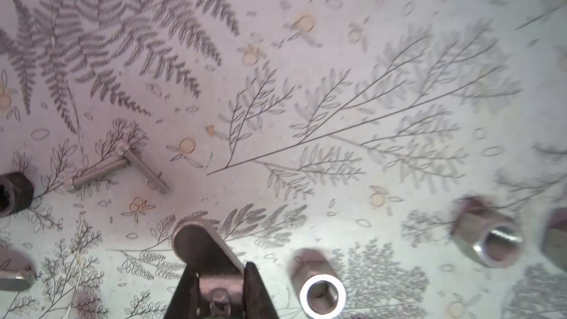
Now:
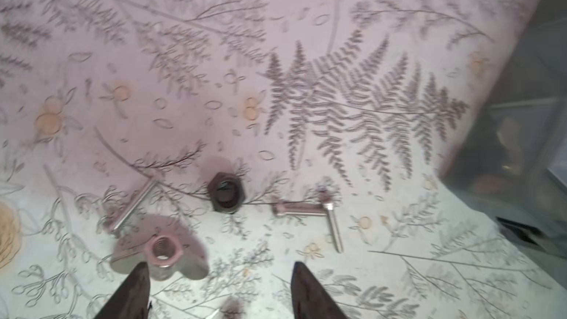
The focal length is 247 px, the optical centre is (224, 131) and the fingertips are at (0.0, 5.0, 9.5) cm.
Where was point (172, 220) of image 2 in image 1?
out of view
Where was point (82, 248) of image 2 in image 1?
out of view
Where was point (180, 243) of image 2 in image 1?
out of view
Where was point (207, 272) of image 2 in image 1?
[36, 277]
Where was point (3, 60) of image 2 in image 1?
out of view
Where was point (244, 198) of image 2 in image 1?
[32, 191]
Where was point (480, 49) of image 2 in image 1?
out of view
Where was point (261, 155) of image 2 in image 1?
[34, 137]
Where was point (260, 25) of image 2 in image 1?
out of view
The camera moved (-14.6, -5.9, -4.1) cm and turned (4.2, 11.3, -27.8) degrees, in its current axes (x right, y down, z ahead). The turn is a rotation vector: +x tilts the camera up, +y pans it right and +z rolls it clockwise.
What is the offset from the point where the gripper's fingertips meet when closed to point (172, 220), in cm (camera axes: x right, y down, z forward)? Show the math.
Same point in image 1: out of view, so can't triangulate
Depth by eye ≈ 14.9 cm
Right of the camera ≈ -3.1 cm
Down from the camera ≈ 5.0 cm
From the fingertips = (right, down, depth) − fingertips = (-3.1, 5.0, 14.9) − (0.0, 5.0, 9.5) = (-3.1, 0.0, 5.4) cm
Is that point where the fingertips would close? no
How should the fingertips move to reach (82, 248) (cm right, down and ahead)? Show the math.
Same point in image 1: out of view, so can't triangulate
Depth by eye ≈ 14.1 cm
Right of the camera ≈ -8.1 cm
Down from the camera ≈ 6.2 cm
From the fingertips = (right, down, depth) − fingertips = (-8.1, 6.2, 14.1) − (0.0, 5.0, 9.5) = (-8.1, 1.2, 4.6) cm
Is that point where the fingertips would close? no
